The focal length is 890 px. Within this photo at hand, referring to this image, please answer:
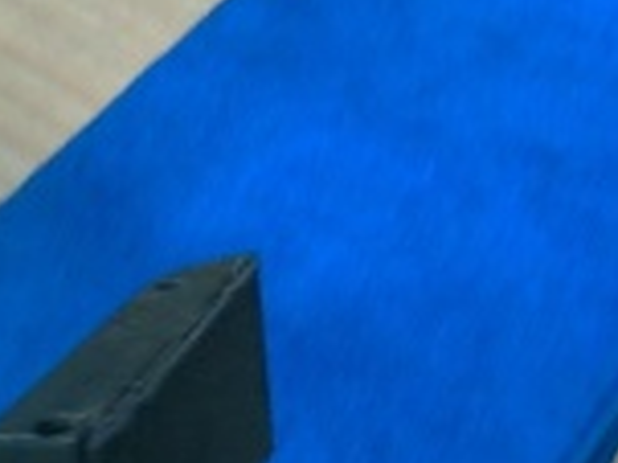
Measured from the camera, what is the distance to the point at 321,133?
21.6 centimetres

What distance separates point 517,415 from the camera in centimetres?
15.9

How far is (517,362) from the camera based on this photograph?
0.165 meters

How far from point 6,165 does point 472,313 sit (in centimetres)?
13.2

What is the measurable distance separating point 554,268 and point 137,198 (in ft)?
0.319

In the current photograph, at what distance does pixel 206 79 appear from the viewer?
233 millimetres

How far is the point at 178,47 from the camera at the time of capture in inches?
9.56

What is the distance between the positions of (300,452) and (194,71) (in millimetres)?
109

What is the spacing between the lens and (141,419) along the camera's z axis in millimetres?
75

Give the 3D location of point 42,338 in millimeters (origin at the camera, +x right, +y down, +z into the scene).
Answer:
(-54, 22, 204)

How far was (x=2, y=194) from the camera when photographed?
0.794ft

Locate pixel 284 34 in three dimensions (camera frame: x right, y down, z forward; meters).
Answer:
(-0.005, -0.050, 0.236)

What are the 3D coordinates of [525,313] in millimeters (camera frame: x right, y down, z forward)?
(43, 16, 173)

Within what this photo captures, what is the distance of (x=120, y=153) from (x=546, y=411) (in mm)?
121

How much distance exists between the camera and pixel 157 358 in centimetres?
8.0

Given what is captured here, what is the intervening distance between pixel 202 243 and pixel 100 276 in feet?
0.074

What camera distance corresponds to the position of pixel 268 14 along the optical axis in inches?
9.51
